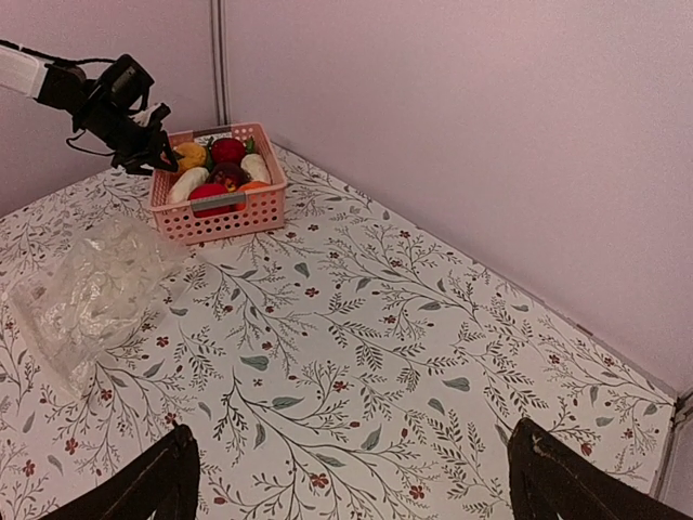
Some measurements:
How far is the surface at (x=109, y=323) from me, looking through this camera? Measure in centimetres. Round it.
Approx. 40 cm
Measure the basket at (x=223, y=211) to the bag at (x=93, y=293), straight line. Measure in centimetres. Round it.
Approx. 23 cm
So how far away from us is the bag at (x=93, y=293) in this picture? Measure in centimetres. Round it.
Approx. 44 cm
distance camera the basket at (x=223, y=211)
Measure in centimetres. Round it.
Approx. 52 cm
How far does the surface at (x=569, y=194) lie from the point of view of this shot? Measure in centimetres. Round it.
Approx. 41 cm
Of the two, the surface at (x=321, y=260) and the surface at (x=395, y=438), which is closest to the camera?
The surface at (x=395, y=438)
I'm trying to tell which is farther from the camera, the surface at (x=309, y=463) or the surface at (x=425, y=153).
The surface at (x=425, y=153)
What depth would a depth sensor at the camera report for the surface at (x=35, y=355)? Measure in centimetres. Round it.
Approx. 35 cm
